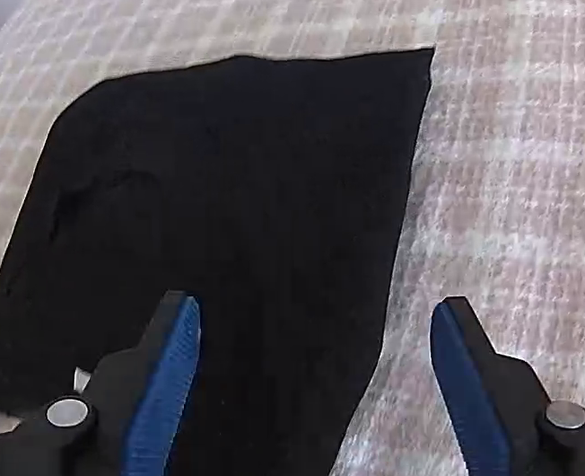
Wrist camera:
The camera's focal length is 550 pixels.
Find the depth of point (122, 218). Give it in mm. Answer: Estimated at 235 millimetres.
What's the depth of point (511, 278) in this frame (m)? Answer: That's 0.183 metres.
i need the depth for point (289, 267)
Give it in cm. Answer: The camera is 19.3 centimetres from point (289, 267).
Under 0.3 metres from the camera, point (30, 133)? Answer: no
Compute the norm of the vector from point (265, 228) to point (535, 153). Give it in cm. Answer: I'd say 10.8 centimetres.
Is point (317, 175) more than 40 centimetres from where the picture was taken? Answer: no
